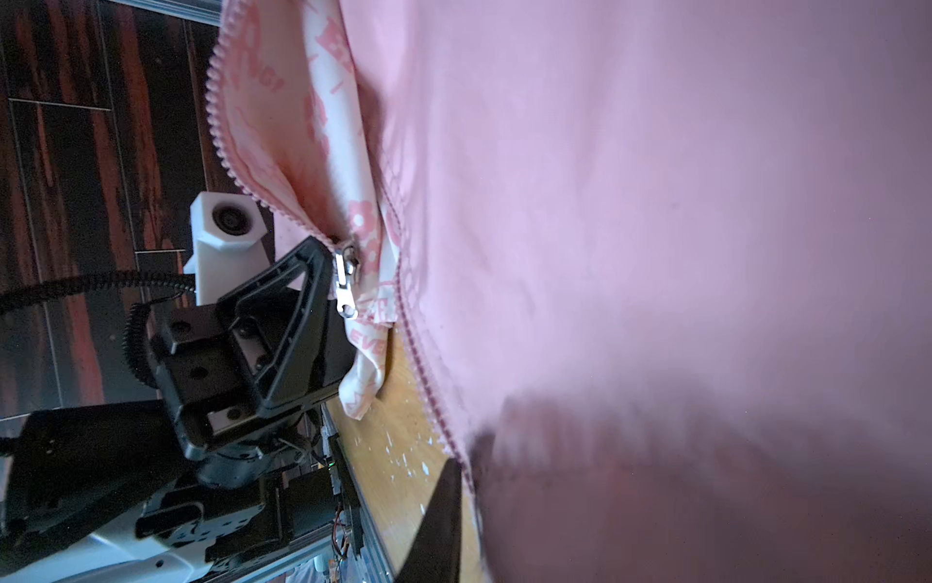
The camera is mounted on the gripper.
Q: Based on the wrist camera image, which vertical direction must the end effector shift to point directly at the silver zipper slider located at [346, 285]?
up

How far do I shift left or right to line up with the silver zipper slider located at [346, 285] in centimeters? Digits only. Positive means right.
-5.5

Let me know the depth of the silver zipper slider located at [346, 285]. (Unit: centimeters) Digits only.
14.3

